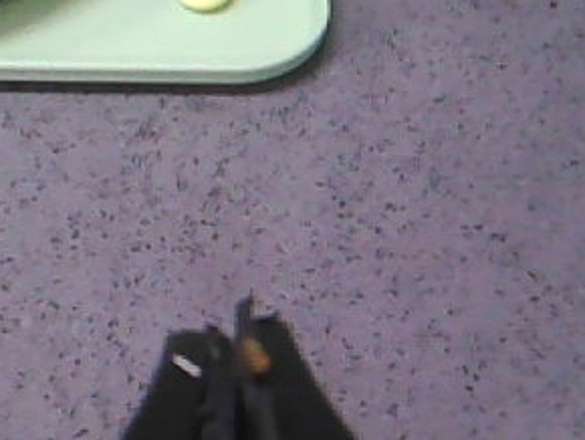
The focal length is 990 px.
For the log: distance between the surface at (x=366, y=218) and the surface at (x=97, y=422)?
about 10.5 centimeters

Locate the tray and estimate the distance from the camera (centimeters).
(x=269, y=37), 36.4 centimeters

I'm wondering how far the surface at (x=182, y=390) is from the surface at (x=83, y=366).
about 19.0 centimeters

